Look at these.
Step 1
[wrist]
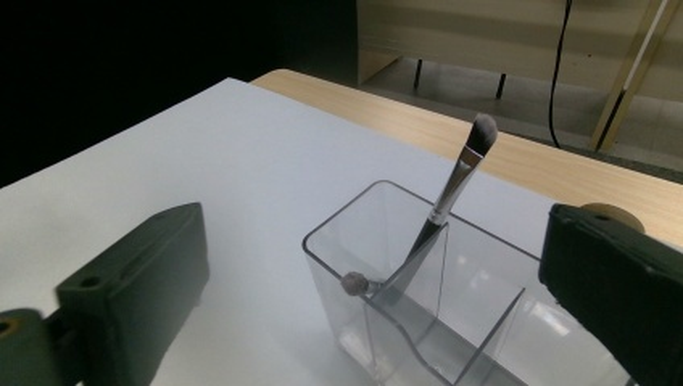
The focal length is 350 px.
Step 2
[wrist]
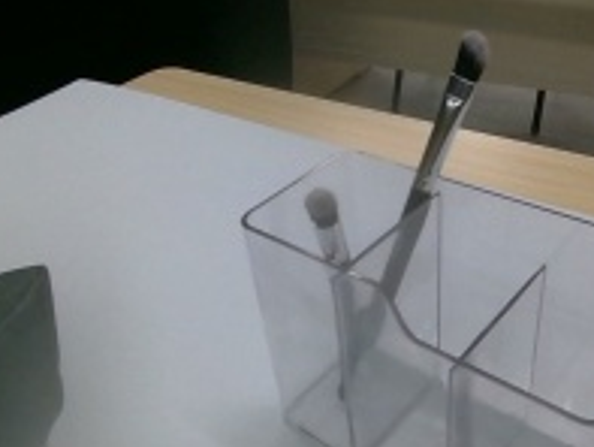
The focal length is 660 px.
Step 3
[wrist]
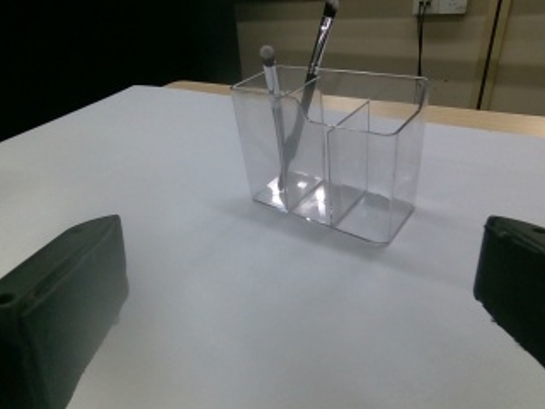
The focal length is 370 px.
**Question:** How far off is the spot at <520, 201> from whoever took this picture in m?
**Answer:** 0.280 m.

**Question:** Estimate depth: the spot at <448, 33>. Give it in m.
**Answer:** 1.291 m.

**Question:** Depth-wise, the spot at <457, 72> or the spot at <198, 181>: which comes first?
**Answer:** The spot at <198, 181>.

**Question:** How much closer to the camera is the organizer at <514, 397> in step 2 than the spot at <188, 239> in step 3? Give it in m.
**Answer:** 0.123 m.

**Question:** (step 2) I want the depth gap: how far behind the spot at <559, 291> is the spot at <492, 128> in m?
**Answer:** 1.667 m.

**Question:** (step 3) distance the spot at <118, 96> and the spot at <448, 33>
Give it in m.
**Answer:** 1.173 m.

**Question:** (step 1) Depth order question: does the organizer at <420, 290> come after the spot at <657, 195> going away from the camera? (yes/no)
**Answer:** No.

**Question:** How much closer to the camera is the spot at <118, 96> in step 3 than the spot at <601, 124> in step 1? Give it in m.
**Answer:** 0.631 m.

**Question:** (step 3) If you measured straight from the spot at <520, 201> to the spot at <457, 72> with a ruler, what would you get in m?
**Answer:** 1.270 m.

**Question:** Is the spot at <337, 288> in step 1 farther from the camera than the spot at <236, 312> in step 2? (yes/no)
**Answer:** No.

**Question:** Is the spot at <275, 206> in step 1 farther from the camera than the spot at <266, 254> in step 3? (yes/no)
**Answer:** Yes.

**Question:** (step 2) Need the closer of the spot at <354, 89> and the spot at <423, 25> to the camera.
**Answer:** The spot at <423, 25>.

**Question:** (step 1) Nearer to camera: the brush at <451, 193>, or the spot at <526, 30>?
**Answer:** The brush at <451, 193>.

